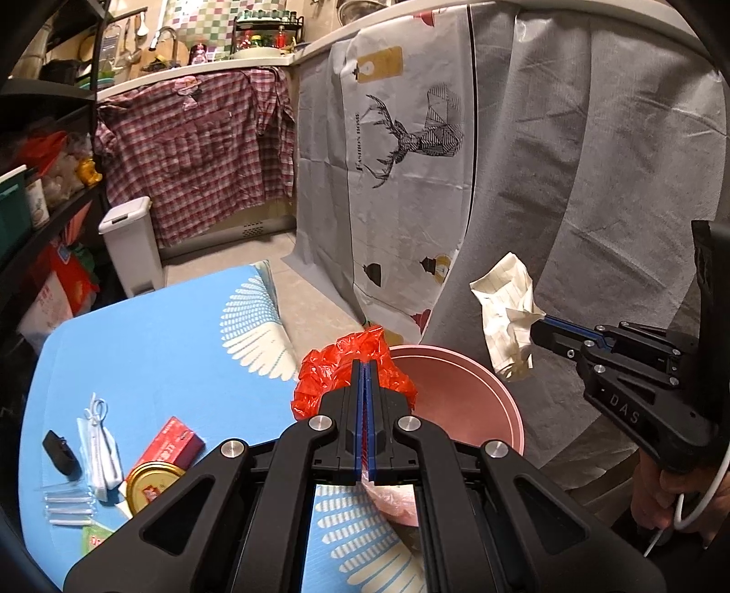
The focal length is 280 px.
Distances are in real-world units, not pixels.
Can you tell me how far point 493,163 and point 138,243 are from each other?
1.022m

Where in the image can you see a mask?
(98, 445)

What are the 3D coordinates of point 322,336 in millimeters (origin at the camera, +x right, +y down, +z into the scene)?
(-123, 113, 785)

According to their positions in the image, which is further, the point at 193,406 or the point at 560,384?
the point at 560,384

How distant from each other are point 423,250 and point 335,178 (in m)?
0.320

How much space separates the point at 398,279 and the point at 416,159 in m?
0.253

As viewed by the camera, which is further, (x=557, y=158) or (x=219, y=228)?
(x=219, y=228)

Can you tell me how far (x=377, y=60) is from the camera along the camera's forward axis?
36.7 cm

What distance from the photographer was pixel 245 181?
996 mm

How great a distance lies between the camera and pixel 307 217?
998 millimetres

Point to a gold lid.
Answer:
(153, 486)

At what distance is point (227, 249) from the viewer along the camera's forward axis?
1.151 metres

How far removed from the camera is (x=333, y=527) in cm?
16.8

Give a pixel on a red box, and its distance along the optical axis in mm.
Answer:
[171,445], 181 mm

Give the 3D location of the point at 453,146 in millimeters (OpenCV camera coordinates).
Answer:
(135, -231, 373)

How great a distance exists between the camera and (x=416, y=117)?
15.06 inches

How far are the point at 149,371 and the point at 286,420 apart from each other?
0.195m

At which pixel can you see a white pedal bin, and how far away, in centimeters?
(130, 247), 69.5 centimeters

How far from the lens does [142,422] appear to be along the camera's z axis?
0.210 m

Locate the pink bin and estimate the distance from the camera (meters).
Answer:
[475, 402], 0.371 meters

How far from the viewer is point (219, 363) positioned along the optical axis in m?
0.295

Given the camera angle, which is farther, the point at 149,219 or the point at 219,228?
the point at 219,228

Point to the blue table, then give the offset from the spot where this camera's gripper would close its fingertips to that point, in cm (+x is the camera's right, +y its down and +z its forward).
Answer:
(160, 356), offset (-26.6, 4.2, 15.7)
